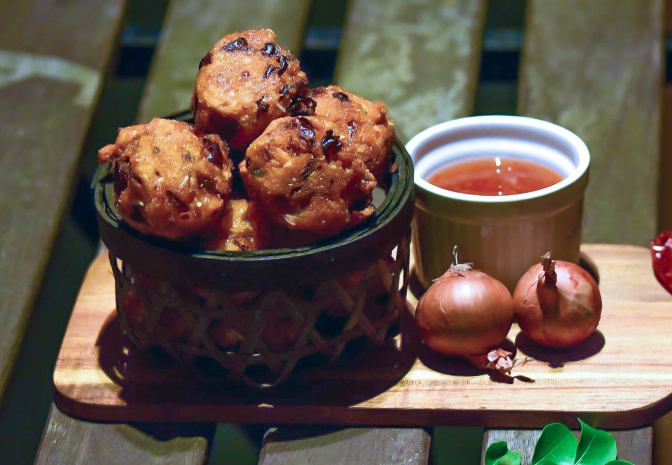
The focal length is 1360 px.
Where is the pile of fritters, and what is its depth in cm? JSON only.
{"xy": [268, 147], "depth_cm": 57.4}
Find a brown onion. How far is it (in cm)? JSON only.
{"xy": [464, 313], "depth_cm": 60.8}
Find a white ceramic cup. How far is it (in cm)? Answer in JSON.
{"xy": [497, 216], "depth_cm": 63.4}
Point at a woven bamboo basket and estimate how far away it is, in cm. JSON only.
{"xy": [262, 291], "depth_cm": 57.8}
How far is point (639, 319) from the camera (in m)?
0.646
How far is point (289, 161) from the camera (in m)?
0.573
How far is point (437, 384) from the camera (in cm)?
61.7
